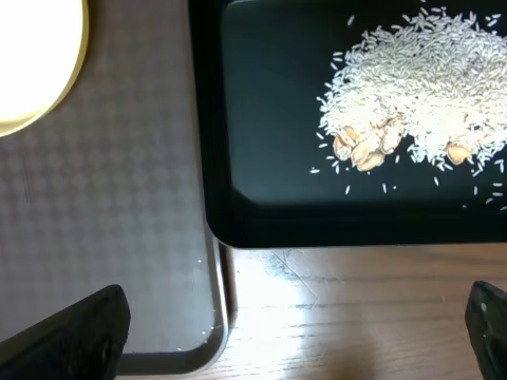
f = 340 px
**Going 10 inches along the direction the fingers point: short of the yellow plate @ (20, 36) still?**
no

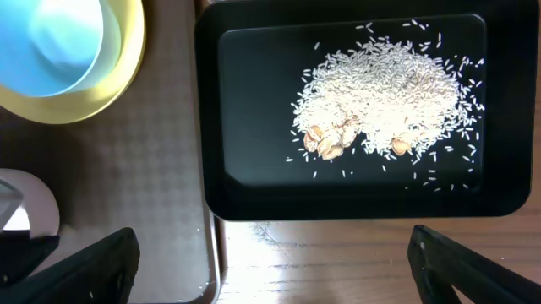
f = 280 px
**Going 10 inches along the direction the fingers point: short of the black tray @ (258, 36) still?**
no

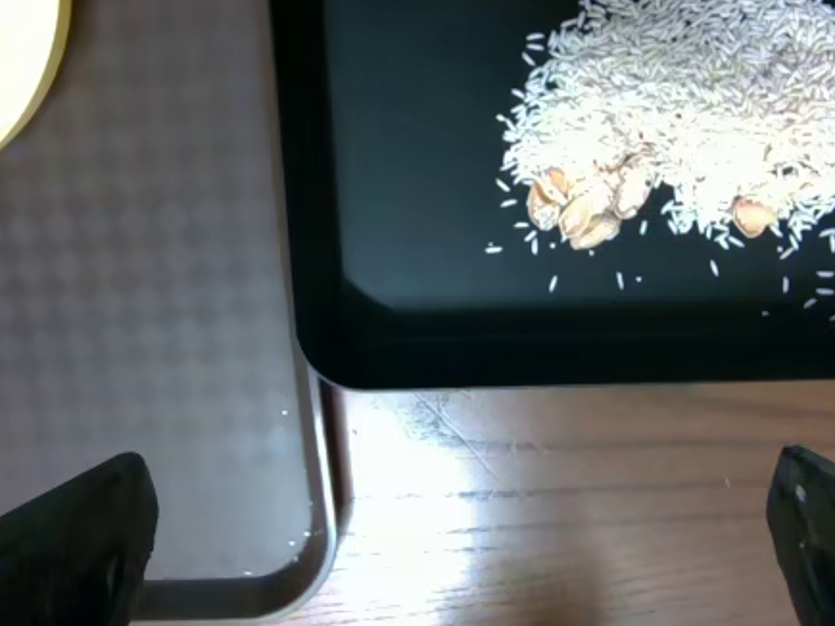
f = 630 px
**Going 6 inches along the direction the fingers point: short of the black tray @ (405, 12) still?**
yes

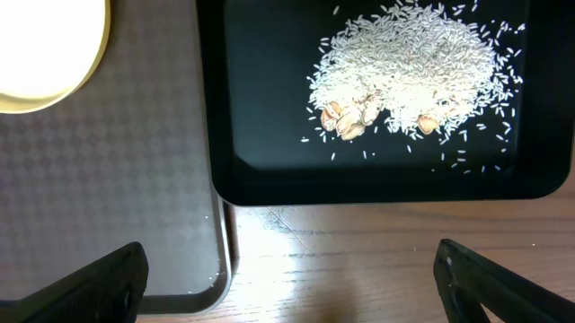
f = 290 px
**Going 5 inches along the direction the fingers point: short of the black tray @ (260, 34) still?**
yes

